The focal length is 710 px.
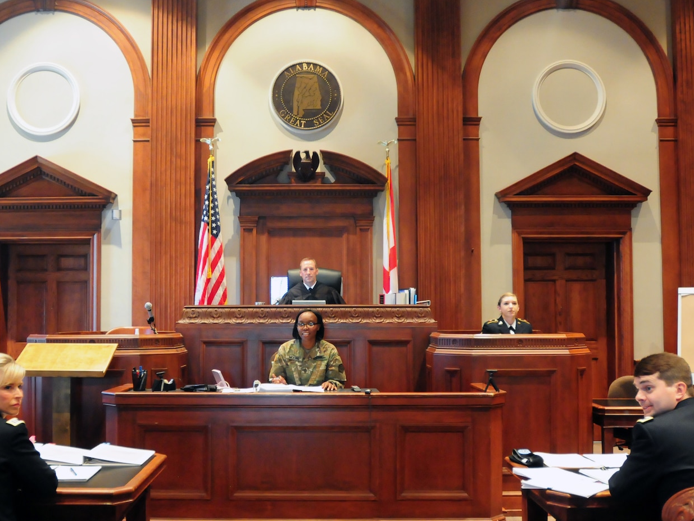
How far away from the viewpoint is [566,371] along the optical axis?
5779 millimetres

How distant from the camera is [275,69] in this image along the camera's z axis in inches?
363

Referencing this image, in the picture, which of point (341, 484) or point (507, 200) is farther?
point (507, 200)

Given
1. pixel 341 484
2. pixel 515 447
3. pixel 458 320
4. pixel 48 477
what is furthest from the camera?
pixel 458 320

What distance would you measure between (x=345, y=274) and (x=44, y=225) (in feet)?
13.0

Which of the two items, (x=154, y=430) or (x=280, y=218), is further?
(x=280, y=218)

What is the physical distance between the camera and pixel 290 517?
480cm

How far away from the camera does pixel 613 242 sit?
369 inches

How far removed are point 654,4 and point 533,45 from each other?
1699mm

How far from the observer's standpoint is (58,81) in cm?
915

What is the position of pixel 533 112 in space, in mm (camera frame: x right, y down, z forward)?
(2420, -1927, 9330)

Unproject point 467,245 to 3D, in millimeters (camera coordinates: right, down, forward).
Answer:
(1534, -191, 9123)

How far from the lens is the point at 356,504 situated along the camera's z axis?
481 cm

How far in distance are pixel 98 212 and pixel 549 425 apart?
6105 millimetres

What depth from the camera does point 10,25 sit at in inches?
361

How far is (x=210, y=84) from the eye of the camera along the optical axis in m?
9.17

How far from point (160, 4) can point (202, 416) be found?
624 centimetres

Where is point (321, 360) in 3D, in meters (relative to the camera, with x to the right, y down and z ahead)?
(-0.21, 0.80, 5.68)

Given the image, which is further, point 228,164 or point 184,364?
point 228,164

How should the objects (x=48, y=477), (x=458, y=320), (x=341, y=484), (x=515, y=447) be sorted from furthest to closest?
(x=458, y=320), (x=515, y=447), (x=341, y=484), (x=48, y=477)

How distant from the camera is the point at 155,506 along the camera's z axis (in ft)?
15.8

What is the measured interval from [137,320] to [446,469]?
5.24 metres

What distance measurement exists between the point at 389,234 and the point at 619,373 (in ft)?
11.4
